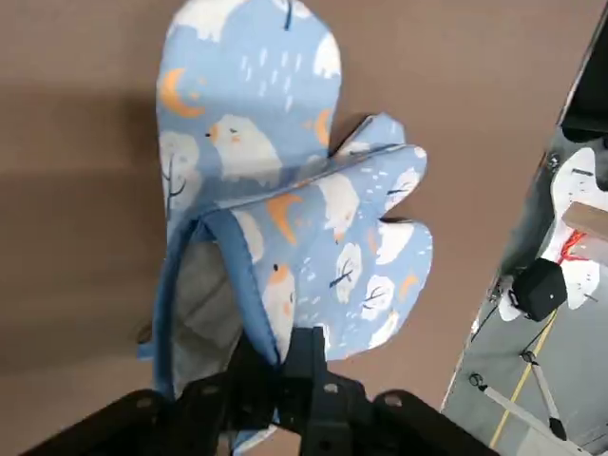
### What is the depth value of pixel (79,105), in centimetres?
~19.1 centimetres

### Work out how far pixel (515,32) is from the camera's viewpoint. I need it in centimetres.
~29.5 centimetres

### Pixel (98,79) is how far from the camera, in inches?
~7.5 inches

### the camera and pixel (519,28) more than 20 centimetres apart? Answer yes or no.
yes

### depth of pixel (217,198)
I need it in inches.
~8.8 inches

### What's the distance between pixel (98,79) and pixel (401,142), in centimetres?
~19.7 centimetres

